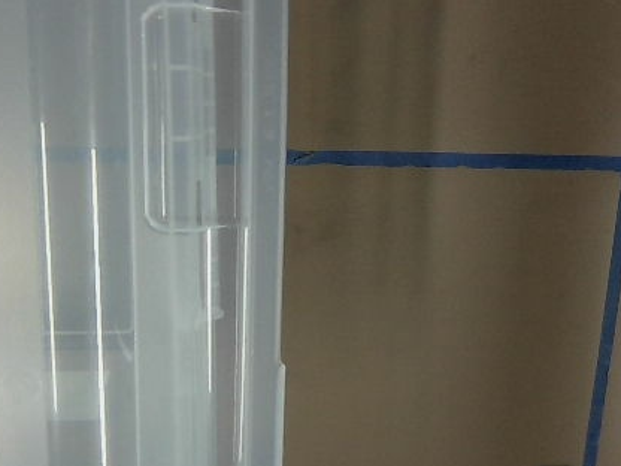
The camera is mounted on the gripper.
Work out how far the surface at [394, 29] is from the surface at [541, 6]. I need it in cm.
Straight-line distance, the surface at [394, 29] to the surface at [541, 6]: 9.4 cm.
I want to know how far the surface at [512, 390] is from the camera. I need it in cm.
The scene depth at the surface at [512, 390] is 50.3 cm.
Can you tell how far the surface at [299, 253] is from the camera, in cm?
In this image, the depth of the surface at [299, 253] is roughly 46.5 cm.
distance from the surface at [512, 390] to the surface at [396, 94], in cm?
A string stretched from the surface at [512, 390] to the surface at [396, 94] would measure 22.6 cm.
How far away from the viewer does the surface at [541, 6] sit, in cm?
The depth of the surface at [541, 6] is 45.0 cm.
